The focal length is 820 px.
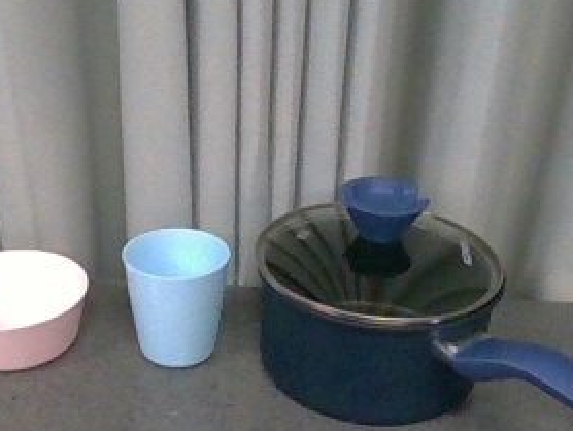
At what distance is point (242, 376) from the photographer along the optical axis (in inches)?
22.73

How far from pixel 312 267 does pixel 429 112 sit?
0.587 ft

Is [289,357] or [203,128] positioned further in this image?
[203,128]

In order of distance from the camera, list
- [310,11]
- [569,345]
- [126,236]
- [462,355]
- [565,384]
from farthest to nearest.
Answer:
[126,236] → [569,345] → [310,11] → [462,355] → [565,384]

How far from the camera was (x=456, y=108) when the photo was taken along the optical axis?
2.105ft

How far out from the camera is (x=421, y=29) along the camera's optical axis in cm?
63.6

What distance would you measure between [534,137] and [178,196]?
11.27 inches

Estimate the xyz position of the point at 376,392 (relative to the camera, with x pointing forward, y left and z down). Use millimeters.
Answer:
(524, -57, 114)

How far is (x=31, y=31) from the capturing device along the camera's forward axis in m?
0.593

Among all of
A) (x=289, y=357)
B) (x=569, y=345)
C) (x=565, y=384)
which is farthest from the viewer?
(x=569, y=345)

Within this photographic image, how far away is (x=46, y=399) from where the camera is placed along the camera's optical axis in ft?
1.776

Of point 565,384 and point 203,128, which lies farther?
point 203,128

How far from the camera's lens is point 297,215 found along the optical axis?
61.8cm

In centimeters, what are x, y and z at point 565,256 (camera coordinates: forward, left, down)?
(69.6, -22.8, 3.5)

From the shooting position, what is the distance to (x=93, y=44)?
628 mm

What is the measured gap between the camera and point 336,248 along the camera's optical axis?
0.582 metres

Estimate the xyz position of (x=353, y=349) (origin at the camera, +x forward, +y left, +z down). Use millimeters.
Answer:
(512, -41, 84)

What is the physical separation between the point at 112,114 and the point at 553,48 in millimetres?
339

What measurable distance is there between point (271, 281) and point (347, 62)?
0.590 ft

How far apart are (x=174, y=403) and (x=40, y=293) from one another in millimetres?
165

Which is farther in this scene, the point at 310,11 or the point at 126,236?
the point at 126,236

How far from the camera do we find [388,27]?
606mm

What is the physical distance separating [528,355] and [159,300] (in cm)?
24.0
